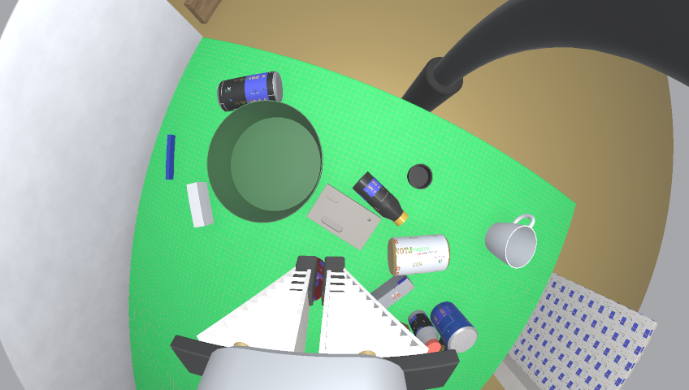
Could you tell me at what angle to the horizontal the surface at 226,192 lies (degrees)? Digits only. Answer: 83
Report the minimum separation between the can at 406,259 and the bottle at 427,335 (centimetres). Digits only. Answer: 11.0
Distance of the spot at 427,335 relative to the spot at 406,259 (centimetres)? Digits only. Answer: 16.6
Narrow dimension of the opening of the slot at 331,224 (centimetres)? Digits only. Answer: 1.3
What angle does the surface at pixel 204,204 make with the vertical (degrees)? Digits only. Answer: 1
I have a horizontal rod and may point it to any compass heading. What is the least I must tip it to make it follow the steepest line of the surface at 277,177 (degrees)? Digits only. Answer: 0
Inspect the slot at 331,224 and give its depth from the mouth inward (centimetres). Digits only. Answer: 0.6
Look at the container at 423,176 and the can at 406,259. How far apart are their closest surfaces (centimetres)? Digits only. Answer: 9.0
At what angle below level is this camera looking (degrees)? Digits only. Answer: 87
